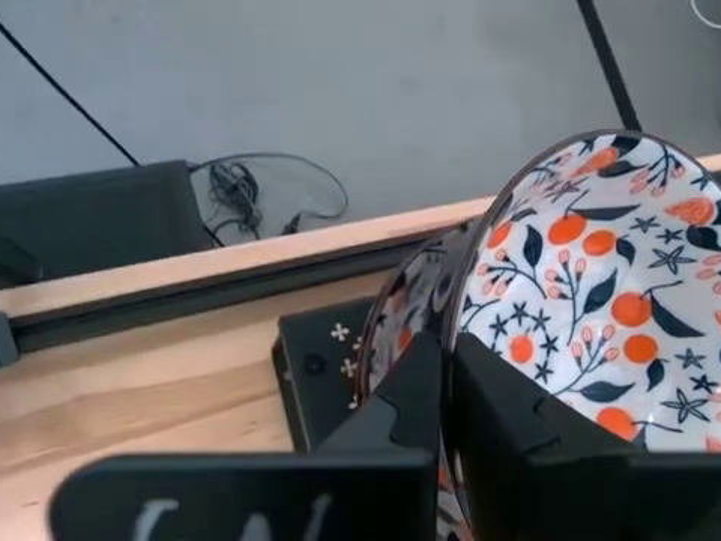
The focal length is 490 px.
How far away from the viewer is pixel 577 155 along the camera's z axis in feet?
0.432

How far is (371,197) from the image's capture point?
126.7cm

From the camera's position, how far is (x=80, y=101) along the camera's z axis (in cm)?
118.0

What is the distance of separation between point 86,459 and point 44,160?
1.070 m

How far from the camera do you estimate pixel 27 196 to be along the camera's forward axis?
675 millimetres

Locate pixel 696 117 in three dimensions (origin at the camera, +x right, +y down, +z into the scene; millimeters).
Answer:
(1137, -518, 1544)

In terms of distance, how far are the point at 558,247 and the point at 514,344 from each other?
0.035m

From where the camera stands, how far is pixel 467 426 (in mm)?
83

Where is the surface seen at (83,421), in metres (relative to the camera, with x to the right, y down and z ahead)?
(-0.170, 0.093, 0.312)

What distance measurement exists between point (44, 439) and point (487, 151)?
1.281 metres

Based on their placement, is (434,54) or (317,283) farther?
(434,54)

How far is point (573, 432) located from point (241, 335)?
30.5cm

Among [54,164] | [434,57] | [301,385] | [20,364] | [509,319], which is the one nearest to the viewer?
[509,319]

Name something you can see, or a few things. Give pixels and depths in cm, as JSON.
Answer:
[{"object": "floral bowl", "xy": [613, 286], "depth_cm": 15.9}]

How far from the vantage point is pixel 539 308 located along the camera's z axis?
156 mm

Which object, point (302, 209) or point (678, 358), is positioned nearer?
point (678, 358)

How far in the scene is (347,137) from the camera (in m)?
1.293

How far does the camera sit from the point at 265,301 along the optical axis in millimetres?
351
